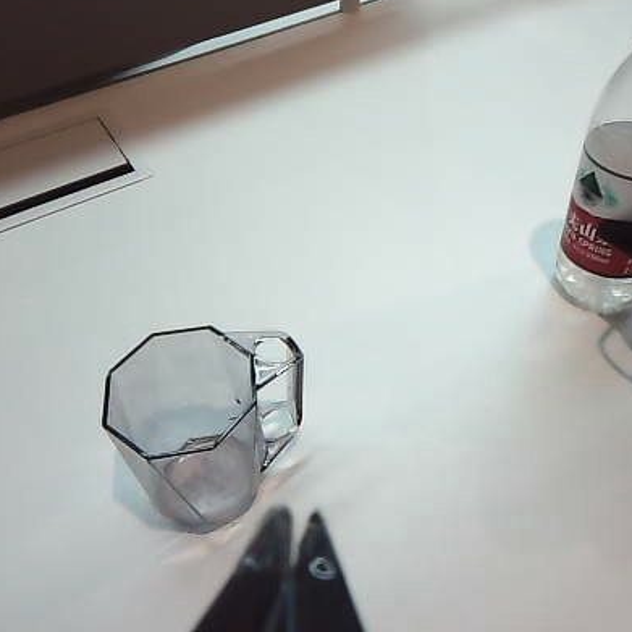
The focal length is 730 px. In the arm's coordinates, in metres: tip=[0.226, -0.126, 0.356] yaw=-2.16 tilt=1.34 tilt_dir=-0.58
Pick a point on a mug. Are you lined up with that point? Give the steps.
Mug: pixel (202, 401)
Spot straight below the gripper: below the picture
Gap right in the picture ≈ -0.106 m
Gap up in the picture ≈ 0.227 m
Picture right, in the arm's axes = (cos(yaw), sin(yaw)) = (cos(-2.16), sin(-2.16)) = (-0.556, -0.831)
Picture up, in the arm's axes = (-sin(yaw), cos(yaw)) = (0.831, -0.556)
Move = gap right × picture right + gap up × picture up = -0.106 × (-0.556, -0.831) + 0.227 × (0.831, -0.556) = (0.248, -0.038) m
Goal = tip + move = (0.226, -0.126) + (0.248, -0.038) = (0.474, -0.164) m
Length of the move = √(0.248² + (-0.038)²) = 0.251 m
Lined up (within 0.02 m)? 0.251 ≥ 0.02, so no
